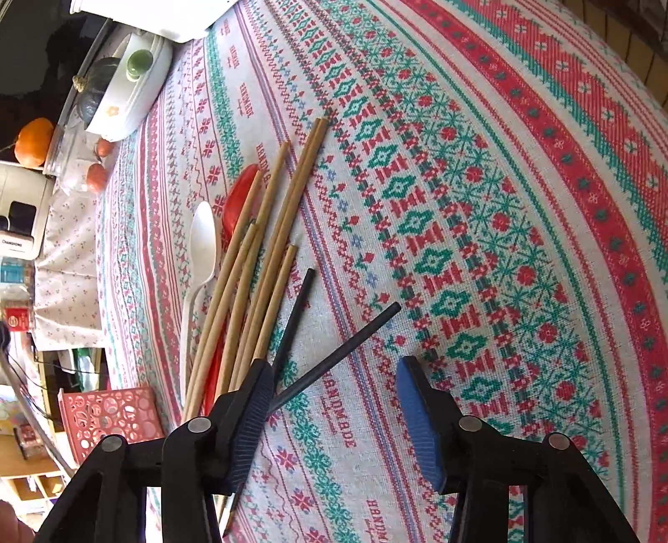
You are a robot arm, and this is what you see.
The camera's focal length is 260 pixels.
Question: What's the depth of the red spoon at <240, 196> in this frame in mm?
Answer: 179 mm

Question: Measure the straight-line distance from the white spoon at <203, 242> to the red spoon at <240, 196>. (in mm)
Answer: 41 mm

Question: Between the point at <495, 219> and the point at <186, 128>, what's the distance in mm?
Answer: 278 mm

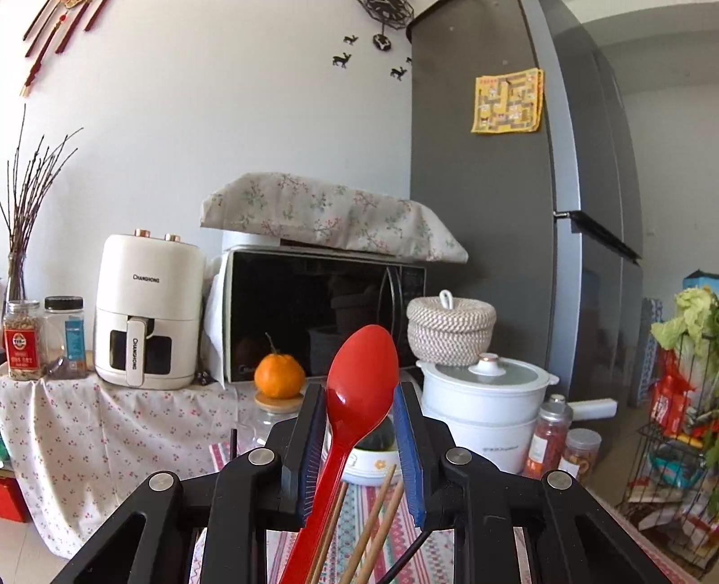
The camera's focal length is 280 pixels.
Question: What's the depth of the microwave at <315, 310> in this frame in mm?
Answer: 660 mm

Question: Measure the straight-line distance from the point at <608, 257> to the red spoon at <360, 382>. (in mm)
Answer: 972 mm

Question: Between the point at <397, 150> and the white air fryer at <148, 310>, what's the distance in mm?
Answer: 985 mm

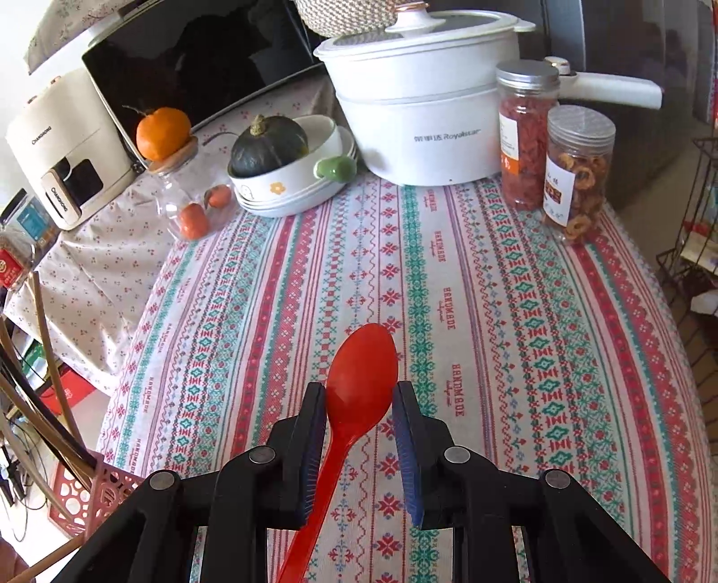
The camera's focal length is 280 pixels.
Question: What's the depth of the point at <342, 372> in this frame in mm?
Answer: 125 mm

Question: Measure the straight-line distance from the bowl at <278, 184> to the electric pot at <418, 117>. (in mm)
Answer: 173 mm

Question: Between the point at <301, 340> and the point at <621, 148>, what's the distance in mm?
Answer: 721 mm

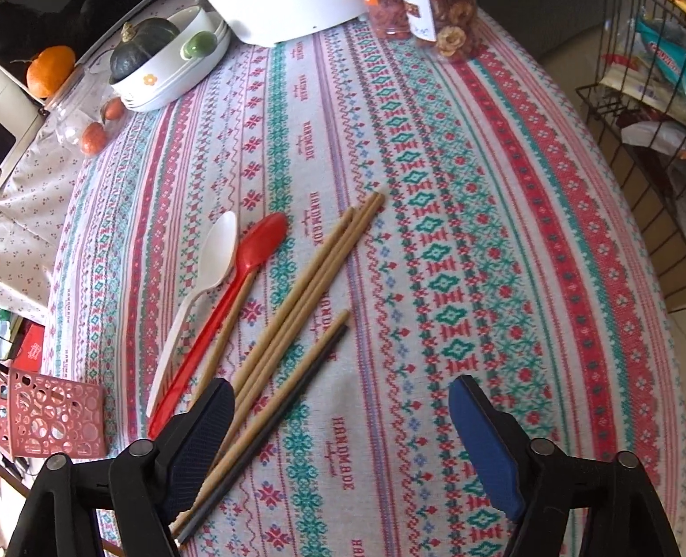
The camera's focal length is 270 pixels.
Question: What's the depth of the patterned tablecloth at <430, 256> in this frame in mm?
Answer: 177 mm

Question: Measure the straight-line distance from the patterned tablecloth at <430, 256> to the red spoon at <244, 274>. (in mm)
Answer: 117 mm

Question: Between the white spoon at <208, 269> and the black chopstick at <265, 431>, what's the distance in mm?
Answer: 120 mm

